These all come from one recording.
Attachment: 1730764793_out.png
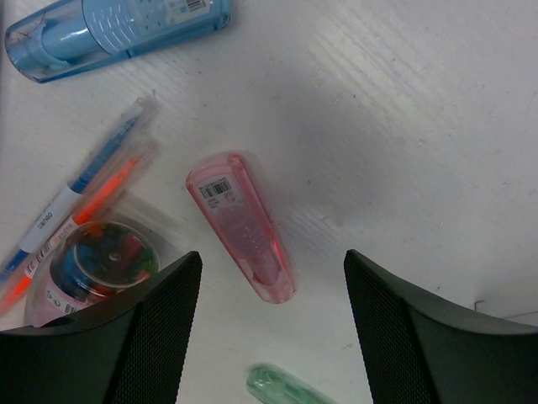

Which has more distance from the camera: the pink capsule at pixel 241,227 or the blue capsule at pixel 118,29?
The pink capsule, by depth.
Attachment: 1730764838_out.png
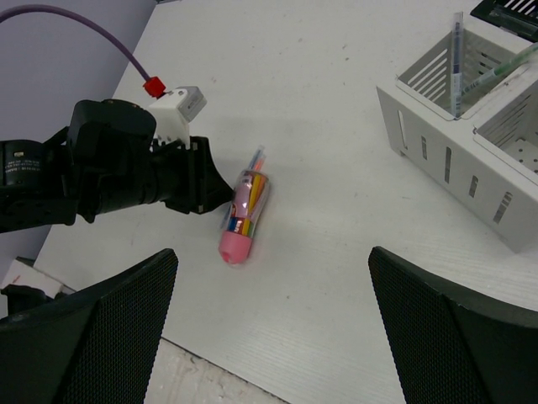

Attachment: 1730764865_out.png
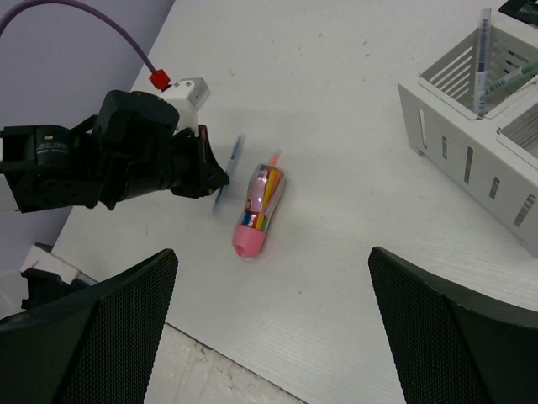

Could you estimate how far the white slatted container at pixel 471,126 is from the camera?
0.276 m.
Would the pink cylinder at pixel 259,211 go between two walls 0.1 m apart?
yes
